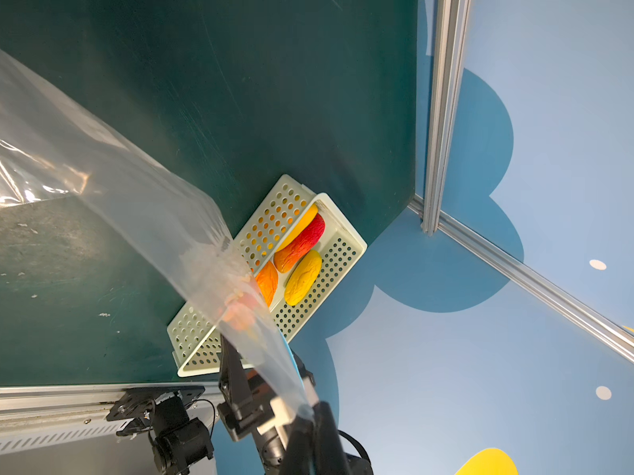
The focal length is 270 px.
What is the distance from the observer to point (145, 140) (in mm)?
267

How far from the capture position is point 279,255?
0.455m

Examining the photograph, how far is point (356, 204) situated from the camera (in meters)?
0.591

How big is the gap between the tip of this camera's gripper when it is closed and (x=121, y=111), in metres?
0.281

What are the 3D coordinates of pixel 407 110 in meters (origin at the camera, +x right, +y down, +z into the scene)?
(0.169, -0.220, 0.518)

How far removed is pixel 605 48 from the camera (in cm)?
29.2

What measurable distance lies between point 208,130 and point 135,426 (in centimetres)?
56.8

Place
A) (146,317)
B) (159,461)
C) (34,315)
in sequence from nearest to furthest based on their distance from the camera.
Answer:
(34,315), (146,317), (159,461)

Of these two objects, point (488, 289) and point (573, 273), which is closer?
point (573, 273)

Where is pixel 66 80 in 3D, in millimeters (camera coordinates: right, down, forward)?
(-193, -113, 211)

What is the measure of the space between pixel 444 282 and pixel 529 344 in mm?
213

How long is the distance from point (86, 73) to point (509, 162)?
57.7 centimetres

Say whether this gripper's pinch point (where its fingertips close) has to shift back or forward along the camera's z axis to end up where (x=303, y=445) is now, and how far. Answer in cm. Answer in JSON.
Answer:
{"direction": "back", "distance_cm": 2.2}

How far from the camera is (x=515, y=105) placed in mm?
402

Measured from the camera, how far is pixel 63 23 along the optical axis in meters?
0.197

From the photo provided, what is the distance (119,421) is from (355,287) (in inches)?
23.54

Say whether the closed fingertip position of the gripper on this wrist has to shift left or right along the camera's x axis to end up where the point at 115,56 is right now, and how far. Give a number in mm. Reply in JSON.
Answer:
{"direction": "left", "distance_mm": 161}

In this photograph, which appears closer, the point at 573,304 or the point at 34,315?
the point at 34,315

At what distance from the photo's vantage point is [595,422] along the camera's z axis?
0.522 m

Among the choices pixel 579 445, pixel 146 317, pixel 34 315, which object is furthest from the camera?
pixel 579 445

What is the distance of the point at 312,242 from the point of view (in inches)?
18.58

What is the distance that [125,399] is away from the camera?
45.3 centimetres

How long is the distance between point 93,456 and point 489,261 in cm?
96.3

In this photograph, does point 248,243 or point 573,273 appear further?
point 573,273

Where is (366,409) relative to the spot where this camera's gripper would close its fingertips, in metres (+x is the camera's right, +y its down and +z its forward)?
(0.128, 0.356, 0.563)

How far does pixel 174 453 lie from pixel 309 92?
593mm

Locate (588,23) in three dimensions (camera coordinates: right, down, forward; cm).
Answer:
(27.2, -20.0, 28.9)
